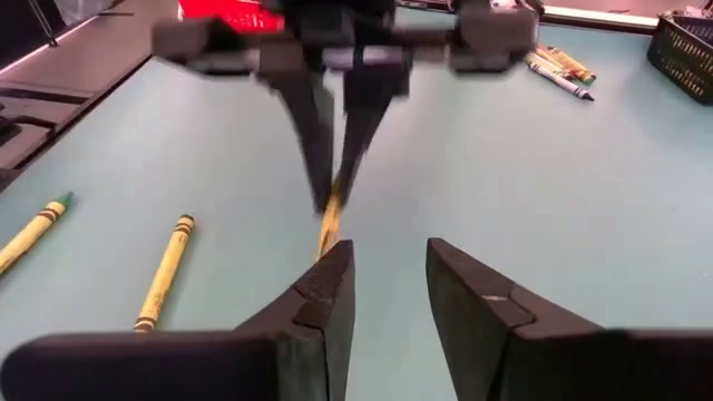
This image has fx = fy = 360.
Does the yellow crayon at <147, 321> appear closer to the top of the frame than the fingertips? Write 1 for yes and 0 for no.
0.

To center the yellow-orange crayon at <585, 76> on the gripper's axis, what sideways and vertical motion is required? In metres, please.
0.261 m to the right and 0.043 m up.

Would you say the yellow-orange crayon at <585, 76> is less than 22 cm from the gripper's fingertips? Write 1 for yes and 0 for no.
0

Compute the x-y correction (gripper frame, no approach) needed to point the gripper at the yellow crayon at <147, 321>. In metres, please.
0.110 m to the left and 0.060 m down.

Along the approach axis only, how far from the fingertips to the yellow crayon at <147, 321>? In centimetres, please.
4.5 cm.

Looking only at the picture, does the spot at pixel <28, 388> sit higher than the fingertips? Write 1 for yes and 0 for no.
0.

